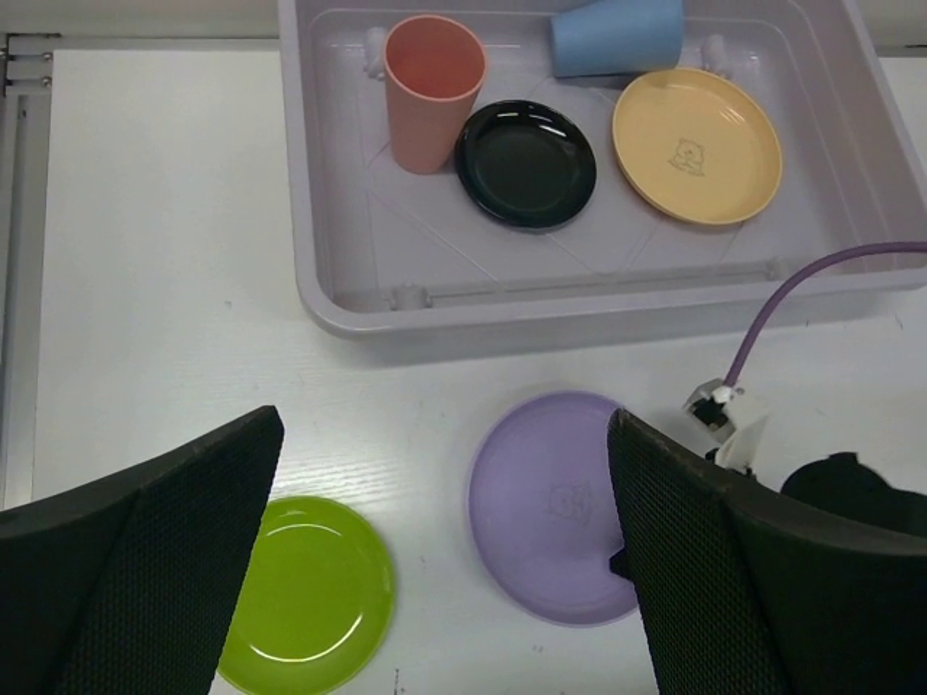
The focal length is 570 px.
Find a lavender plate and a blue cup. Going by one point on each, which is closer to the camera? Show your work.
Lavender plate: pixel (545, 527), depth ≈ 50.1 cm
Blue cup: pixel (610, 36), depth ≈ 59.1 cm
Compare the depths: 50.1 < 59.1
Answer: lavender plate
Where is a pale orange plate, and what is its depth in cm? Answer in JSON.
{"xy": [697, 145], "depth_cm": 64.2}
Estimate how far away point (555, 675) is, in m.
0.472
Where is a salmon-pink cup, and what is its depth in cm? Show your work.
Pixel: (432, 57)
Edges: (387, 94), (477, 94)
Size in the image = 477 - 387 = 90 px
True size ≈ 7.7 cm
Distance from the camera = focal length · true size / size in the image = 570 · 7.7 / 90 = 48.8 cm
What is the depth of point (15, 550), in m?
0.062
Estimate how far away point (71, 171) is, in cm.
52.4
